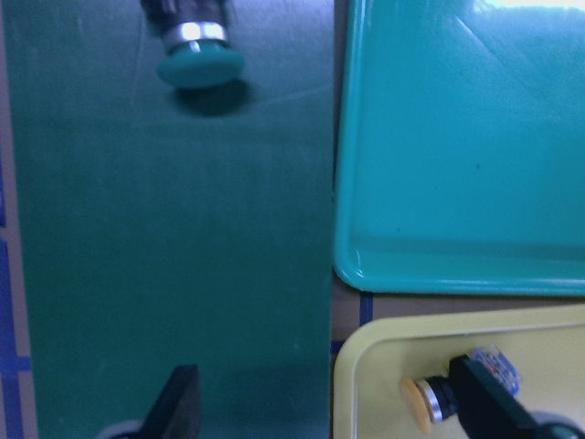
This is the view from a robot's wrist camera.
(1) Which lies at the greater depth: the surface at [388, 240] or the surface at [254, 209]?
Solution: The surface at [388, 240]
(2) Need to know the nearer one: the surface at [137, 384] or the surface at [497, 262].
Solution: The surface at [137, 384]
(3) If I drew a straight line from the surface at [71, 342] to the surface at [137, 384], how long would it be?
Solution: 3.9 cm
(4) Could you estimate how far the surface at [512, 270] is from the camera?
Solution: 30.7 cm
